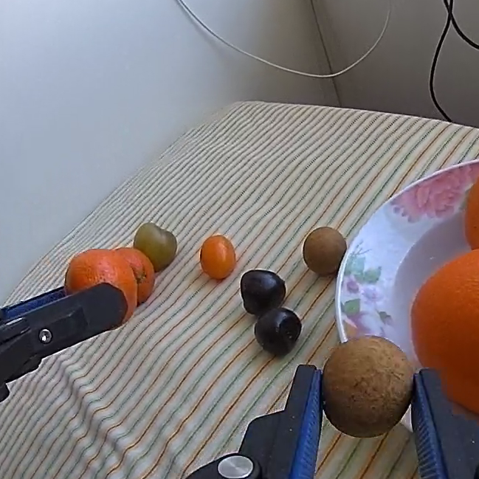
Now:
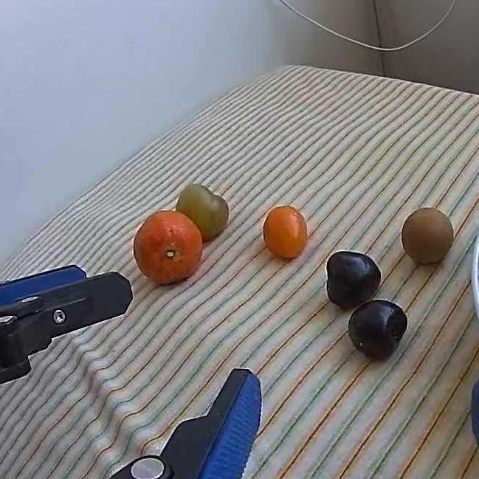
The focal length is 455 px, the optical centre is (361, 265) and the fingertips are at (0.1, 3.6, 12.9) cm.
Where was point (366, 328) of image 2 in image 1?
[265, 332]
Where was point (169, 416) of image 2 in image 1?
[143, 423]
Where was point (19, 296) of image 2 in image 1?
[10, 318]
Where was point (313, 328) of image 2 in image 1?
[233, 334]
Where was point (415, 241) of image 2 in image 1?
[314, 257]
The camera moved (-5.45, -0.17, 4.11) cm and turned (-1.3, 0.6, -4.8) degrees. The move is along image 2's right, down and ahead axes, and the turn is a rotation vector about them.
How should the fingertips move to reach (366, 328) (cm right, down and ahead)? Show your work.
In image 1: (265, 332)
Lens distortion: small
With the camera's turn undone = (265, 332) rotated by (1.3, -0.6, 4.8) degrees = (255, 313)
Parallax in x = 255 - 366 = -111 px
Pixels from centre = 255 - 361 = -106 px
Depth = (focal length * move right - pixels from centre * move ahead) / parallax = (455 * (-5.45) - (-106) * 4.11) / (-111) = (-2479.75 - (-435.66)) / (-111) = -2044.09 / (-111) = 18.4 cm
Right of the camera = (x - centre x) * depth / focal length = (366 - 361) * 18.4 / 455 = 0.2 cm
Down from the camera = (y - centre y) * depth / focal length = (328 - 265) * 18.4 / 455 = 2.5 cm
Offset = (right, down, depth) - fingertips = (0.2, 2.5, 18.4) - (0.1, 3.6, 12.9) = (0.1, -1.1, 5.5) cm
Between the fingers? no
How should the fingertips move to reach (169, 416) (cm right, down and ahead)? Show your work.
In image 1: (143, 423)
Lens distortion: too large to triangulate
Estimated depth: about 17.4 cm
Right of the camera: about -8.2 cm
Down from the camera: about 6.5 cm
Offset = (right, down, depth) - fingertips = (-8.2, 6.5, 17.4) - (0.1, 3.6, 12.9) = (-8.3, 2.9, 4.5) cm
Between the fingers? no
